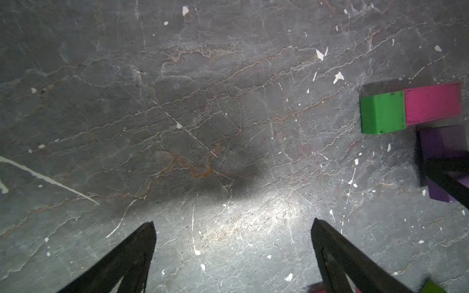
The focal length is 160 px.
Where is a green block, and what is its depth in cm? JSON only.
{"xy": [381, 108], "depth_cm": 13.3}
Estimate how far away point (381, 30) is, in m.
0.15
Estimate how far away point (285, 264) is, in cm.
14.3
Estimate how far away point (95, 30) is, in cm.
11.2
